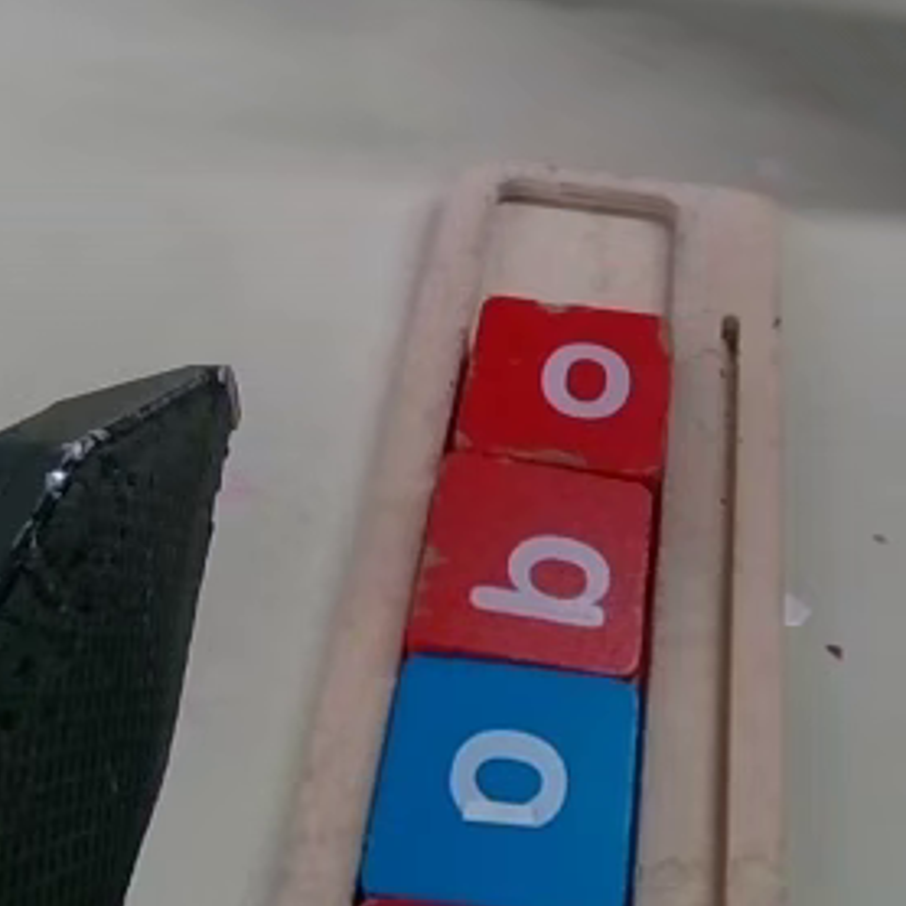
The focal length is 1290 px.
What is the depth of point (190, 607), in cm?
9.1
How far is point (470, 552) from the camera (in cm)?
16.3
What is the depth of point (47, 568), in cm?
6.8
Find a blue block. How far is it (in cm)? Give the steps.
Location: (503, 809)
Endpoints: (382, 771), (634, 806)
Size in the image = √((634 - 382)² + (806 - 771)²) = 254 px
True size ≈ 2.9 cm
Depth = focal length · true size / size in the image = 1290 · 2.9 / 254 = 14.7 cm
